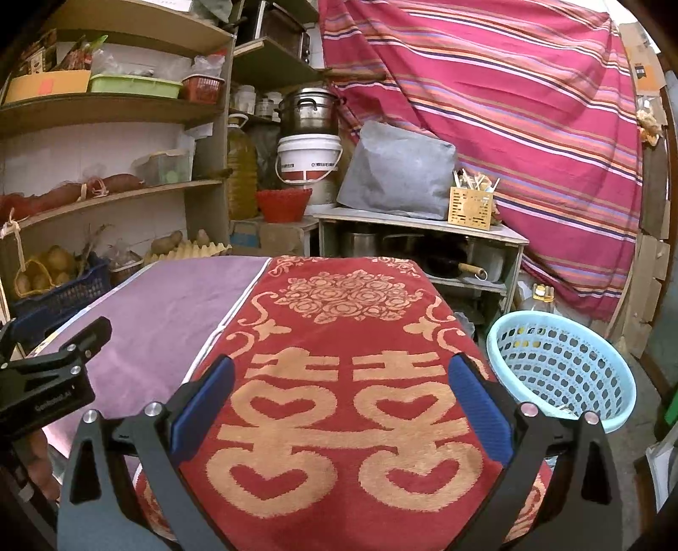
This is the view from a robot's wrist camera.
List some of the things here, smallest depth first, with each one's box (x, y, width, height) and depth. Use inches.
- red patterned towel: [181, 257, 320, 294]; 7.6 in
- purple cloth: [40, 256, 227, 200]; 13.3 in
- yellow plastic basket: [448, 187, 45, 44]; 30.3 in
- plastic oil jug: [521, 283, 34, 30]; 34.2 in
- gray fabric cover: [337, 121, 120, 99]; 34.9 in
- stainless steel pot: [278, 88, 61, 49]; 37.5 in
- plastic oil jug: [227, 114, 31, 106]; 39.2 in
- stainless steel pot: [341, 232, 36, 26]; 40.5 in
- white plastic bucket: [275, 134, 68, 51]; 40.8 in

